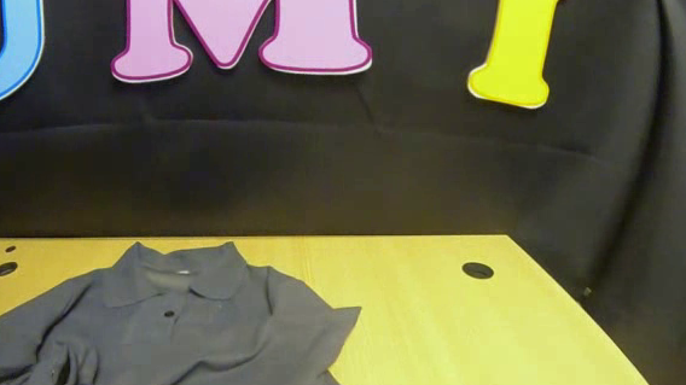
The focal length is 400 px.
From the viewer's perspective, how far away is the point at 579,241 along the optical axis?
706 millimetres

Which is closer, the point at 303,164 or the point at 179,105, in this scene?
the point at 179,105

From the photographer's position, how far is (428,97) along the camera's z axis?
0.561 meters

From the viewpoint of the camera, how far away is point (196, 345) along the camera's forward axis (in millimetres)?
377

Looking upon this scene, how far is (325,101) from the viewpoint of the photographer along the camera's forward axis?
1.779 feet

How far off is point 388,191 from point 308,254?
17.7 cm

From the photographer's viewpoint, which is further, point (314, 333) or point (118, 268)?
point (118, 268)

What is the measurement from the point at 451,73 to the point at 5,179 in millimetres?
769

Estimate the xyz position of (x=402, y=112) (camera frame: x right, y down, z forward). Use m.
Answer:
(0.092, -0.136, 0.569)

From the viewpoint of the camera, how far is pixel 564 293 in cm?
54.2

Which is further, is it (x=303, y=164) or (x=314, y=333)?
(x=303, y=164)

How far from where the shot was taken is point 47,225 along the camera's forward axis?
0.572 meters

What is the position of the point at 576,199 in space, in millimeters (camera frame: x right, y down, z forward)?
(473, -4, 678)

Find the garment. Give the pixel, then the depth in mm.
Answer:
[170,348], 371 mm

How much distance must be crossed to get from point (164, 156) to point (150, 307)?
260 mm

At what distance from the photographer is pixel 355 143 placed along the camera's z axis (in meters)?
0.586

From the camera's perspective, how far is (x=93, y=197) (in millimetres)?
560

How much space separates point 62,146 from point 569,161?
34.95 inches

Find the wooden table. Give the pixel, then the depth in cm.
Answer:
(521, 348), 41.4 cm
